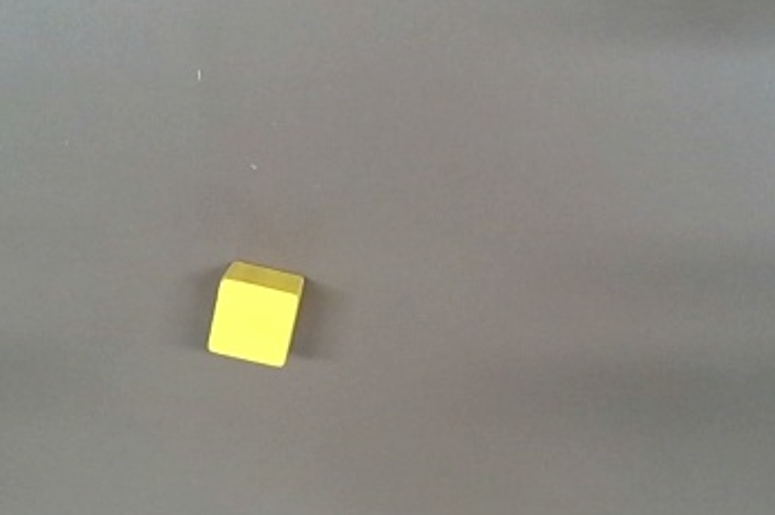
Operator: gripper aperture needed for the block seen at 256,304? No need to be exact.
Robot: About 5 cm.
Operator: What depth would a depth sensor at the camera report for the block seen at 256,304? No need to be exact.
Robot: 53 cm, roughly.
